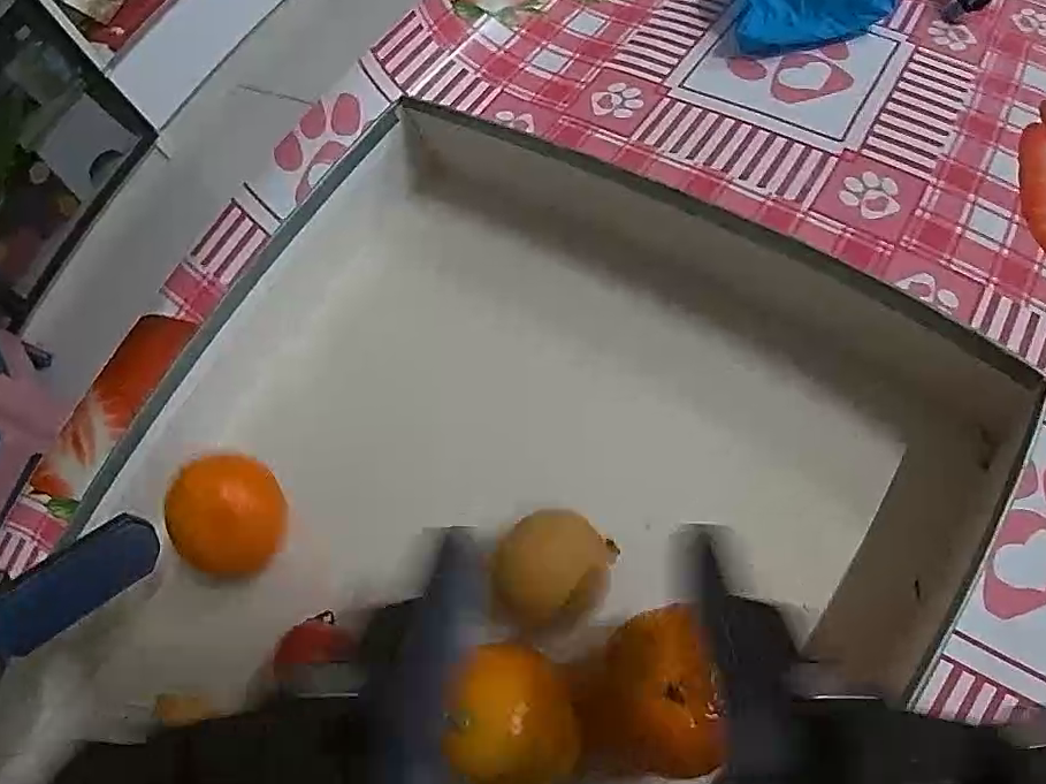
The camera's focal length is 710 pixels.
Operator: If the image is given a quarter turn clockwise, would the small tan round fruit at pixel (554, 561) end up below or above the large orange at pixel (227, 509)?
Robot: below
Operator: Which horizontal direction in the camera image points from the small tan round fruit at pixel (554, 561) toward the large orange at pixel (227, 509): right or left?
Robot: left
